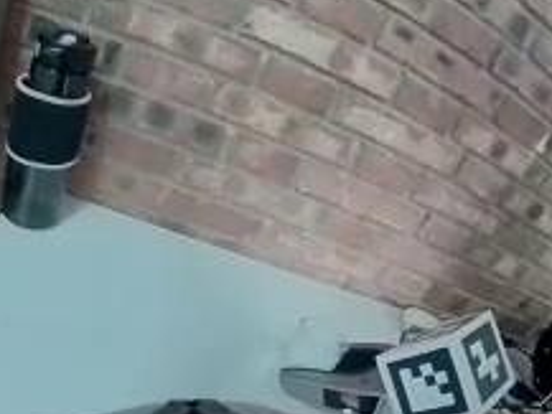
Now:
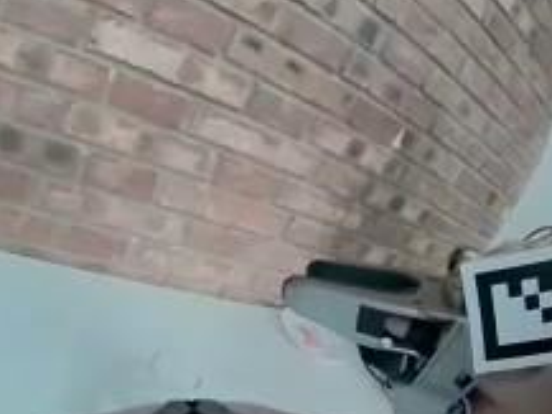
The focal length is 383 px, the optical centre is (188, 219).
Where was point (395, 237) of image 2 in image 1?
[529, 247]
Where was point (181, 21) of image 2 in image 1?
[335, 9]
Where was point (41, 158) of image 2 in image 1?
[189, 136]
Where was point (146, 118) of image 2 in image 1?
[293, 103]
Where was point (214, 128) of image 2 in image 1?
[360, 117]
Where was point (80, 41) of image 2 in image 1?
[235, 26]
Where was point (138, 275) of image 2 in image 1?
[268, 257]
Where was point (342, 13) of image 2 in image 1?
[493, 8]
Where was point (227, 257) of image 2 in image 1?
[357, 249]
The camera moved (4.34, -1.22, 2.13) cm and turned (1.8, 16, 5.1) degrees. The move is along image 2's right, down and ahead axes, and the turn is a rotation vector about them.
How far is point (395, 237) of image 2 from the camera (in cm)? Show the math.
Match in image 1: (529, 247)
Lens distortion: too large to triangulate
Depth by eye: about 76.4 cm
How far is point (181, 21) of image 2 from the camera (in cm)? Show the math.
Match in image 1: (335, 9)
Lens distortion: too large to triangulate
Depth by eye: about 46.9 cm
